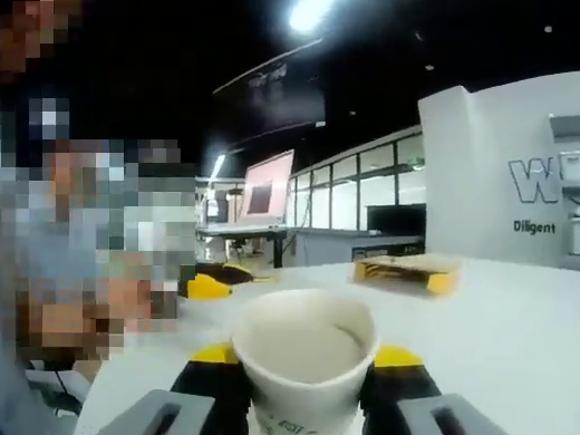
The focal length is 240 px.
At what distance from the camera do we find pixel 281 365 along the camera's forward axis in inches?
3.86

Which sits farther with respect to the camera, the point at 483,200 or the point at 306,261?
the point at 306,261

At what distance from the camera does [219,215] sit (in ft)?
16.05

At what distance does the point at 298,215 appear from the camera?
19.599 ft

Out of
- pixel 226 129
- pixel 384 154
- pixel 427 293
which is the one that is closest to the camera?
pixel 427 293

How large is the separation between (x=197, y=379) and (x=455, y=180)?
2.84 metres

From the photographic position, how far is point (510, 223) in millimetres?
1643

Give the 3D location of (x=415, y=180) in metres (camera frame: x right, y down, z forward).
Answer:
(2.015, -0.636, 3.409)

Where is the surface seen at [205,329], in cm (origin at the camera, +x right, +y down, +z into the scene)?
(-11.5, 14.7, 27.6)

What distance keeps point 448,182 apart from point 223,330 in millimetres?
2767

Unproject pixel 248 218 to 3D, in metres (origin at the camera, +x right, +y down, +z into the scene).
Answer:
(-0.163, 0.002, 0.910)

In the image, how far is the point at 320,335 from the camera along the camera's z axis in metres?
0.11

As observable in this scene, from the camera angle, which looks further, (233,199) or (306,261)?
(233,199)

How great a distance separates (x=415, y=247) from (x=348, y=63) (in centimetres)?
239.4

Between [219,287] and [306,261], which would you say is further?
[306,261]

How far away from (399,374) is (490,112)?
3095 millimetres

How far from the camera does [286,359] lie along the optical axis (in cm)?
10.0

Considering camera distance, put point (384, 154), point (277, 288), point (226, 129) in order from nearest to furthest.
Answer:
1. point (277, 288)
2. point (226, 129)
3. point (384, 154)

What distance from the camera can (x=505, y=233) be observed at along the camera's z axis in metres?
1.69

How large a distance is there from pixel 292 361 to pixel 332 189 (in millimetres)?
5487

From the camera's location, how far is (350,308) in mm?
104

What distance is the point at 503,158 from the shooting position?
169.1cm

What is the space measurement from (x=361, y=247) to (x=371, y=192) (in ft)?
7.87
